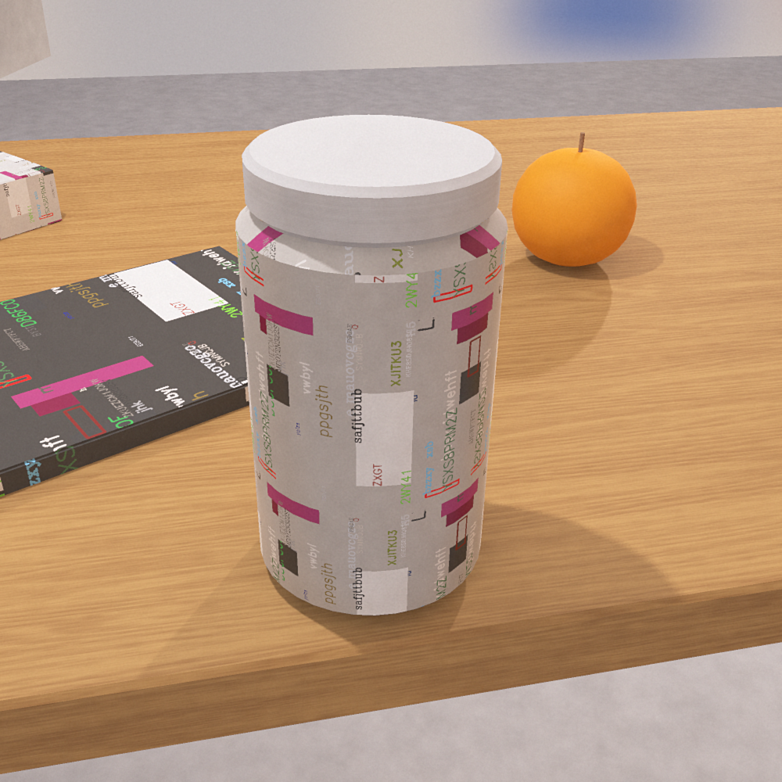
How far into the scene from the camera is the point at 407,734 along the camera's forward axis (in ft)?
4.182

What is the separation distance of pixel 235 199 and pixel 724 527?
39.7 cm

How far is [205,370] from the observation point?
1.272ft

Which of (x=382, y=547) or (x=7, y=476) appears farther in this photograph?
(x=7, y=476)

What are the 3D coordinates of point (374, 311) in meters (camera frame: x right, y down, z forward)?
(-0.004, -0.019, 0.220)

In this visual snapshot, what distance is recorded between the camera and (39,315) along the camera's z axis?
0.429 meters

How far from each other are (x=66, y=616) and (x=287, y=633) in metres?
0.068

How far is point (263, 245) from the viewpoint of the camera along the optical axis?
0.742ft

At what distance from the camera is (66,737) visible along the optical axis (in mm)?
262

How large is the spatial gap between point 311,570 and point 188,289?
227 millimetres

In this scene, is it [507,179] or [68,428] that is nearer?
[68,428]

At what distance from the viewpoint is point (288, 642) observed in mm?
271

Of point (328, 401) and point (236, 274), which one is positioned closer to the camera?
point (328, 401)

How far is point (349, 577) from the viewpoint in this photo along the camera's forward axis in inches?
10.47

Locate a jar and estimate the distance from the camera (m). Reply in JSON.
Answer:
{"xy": [371, 353], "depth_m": 0.227}

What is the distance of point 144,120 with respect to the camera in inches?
156.24

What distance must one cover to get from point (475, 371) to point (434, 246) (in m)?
0.040

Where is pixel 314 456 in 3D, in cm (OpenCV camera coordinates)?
(-2.1, 1.8, 24.7)
